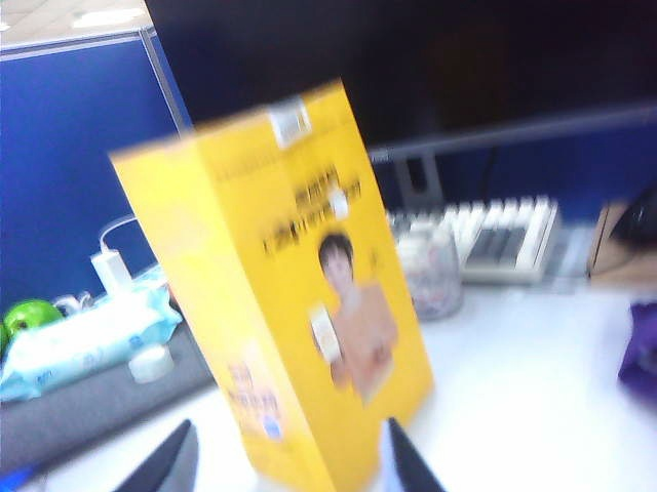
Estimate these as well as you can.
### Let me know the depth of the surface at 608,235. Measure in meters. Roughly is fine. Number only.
0.54

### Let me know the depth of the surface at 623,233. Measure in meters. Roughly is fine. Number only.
0.51

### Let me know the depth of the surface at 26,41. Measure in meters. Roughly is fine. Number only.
0.75

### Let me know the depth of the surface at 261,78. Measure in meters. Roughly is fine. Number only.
0.64

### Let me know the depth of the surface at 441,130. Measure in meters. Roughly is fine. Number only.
0.55

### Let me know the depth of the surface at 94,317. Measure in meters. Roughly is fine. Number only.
0.65

